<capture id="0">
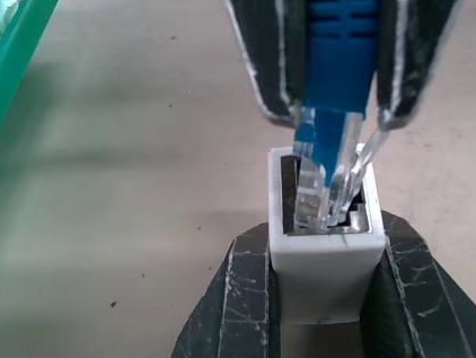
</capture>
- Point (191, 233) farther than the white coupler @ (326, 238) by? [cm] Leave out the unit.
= 3.4
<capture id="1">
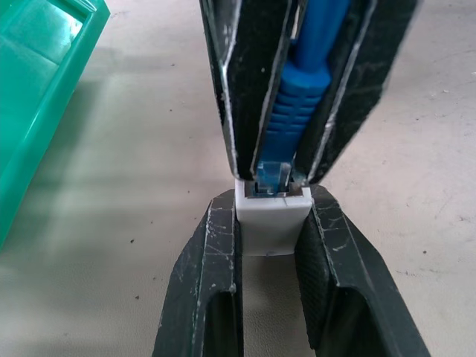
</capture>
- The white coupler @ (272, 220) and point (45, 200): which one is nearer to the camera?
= white coupler @ (272, 220)
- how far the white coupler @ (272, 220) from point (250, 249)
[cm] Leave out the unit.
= 1.6
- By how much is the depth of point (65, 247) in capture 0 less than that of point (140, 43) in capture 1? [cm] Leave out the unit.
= 4.7
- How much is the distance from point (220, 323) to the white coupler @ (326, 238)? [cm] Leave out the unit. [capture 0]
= 2.0
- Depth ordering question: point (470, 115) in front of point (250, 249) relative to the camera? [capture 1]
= No.
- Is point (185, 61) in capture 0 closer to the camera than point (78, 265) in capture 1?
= No.
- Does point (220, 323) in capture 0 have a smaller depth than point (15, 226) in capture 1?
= Yes.
